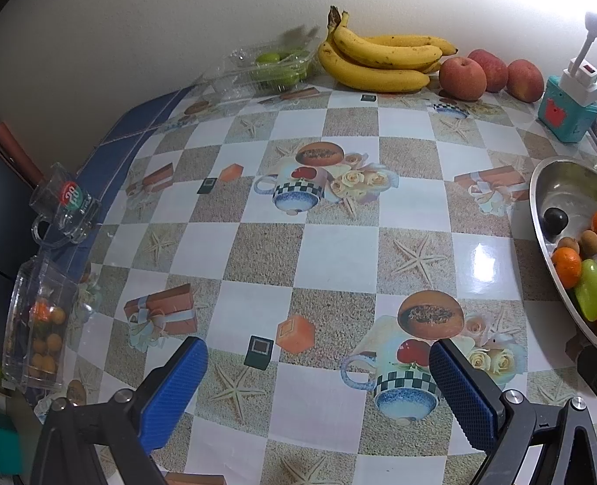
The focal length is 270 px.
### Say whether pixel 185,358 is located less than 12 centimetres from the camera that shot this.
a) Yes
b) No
a)

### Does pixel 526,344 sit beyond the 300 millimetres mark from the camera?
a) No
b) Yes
a)

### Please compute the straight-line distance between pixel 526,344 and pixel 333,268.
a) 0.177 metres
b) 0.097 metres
a)

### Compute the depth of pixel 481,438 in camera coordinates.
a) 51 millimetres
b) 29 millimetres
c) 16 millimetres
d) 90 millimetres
a)

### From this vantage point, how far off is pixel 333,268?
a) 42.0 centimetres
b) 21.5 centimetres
b)

